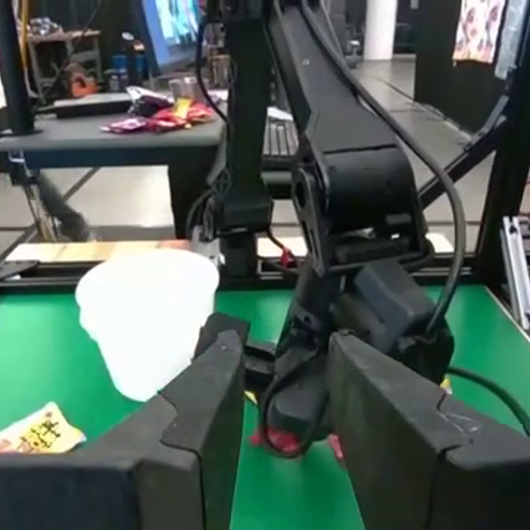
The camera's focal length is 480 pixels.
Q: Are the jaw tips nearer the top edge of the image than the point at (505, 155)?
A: no
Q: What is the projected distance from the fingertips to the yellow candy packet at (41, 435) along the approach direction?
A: 10.7 in
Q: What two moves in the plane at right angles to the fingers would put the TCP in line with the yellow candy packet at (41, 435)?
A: 8.0 in left, 9.7 in down
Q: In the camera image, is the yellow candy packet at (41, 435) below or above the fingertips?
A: below
